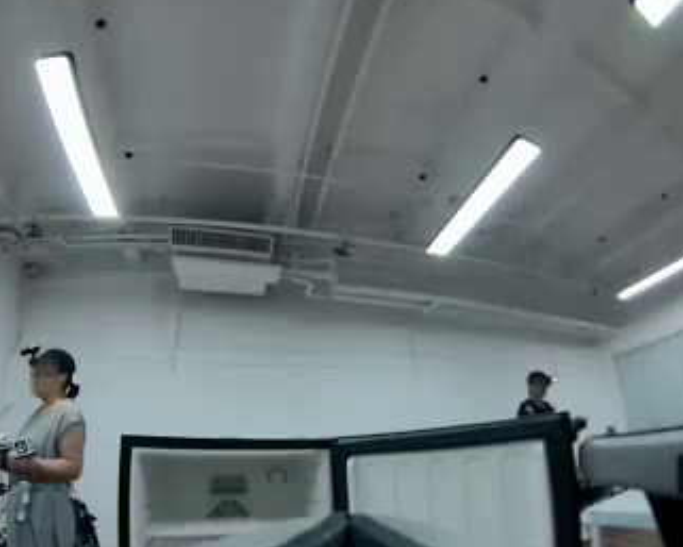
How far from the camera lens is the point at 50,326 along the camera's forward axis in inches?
102.73

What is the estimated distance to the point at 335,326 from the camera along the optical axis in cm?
341.8

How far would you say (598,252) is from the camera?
12.782 feet

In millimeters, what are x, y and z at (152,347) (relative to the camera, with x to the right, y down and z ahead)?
(-1857, 651, 2794)

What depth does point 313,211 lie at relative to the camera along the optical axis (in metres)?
3.219

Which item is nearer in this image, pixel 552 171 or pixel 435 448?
pixel 435 448

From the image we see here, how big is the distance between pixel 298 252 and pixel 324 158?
0.944m

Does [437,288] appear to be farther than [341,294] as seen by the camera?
Yes

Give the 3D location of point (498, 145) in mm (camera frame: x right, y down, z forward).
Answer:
(1368, -1178, 2749)

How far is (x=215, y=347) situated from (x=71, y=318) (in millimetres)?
1609

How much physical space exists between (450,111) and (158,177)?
2.456 meters

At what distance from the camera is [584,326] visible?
13.518 ft

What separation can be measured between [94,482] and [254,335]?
2111 mm

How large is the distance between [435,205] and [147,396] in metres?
3.432

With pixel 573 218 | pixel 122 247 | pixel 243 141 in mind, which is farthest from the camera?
pixel 573 218

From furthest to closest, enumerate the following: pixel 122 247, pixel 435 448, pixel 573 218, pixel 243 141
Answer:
pixel 573 218, pixel 122 247, pixel 243 141, pixel 435 448

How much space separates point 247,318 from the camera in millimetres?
3207

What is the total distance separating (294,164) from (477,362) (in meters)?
3.020

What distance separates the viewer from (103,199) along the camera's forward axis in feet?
6.463

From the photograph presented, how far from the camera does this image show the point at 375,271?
11.691 feet

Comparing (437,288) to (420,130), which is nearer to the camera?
(420,130)

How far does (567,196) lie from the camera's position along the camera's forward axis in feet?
10.411

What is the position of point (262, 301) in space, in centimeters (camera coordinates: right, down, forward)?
(-83.0, 27.4, 334.5)
